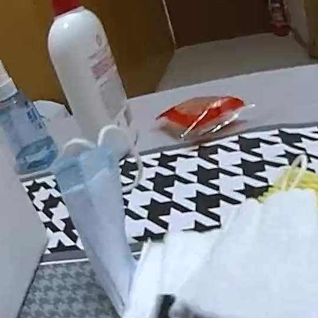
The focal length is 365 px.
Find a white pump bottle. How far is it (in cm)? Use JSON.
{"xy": [85, 64], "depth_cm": 27.3}
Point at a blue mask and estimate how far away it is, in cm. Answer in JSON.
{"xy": [97, 218], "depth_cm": 17.1}
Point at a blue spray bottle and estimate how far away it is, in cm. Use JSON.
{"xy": [23, 129], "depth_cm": 34.3}
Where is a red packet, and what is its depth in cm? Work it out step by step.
Location: (204, 111)
Edges: (167, 124), (245, 103)
Size in the image = sqrt((245 - 167)**2 + (124 - 103)**2) = 81 px
True size ~ 7.6 cm
Distance from the camera = focal length * true size / size in the image = 365 * 7.6 / 81 = 34.2 cm
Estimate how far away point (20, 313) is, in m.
0.212
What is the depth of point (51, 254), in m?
0.251
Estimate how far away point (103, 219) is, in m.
0.174
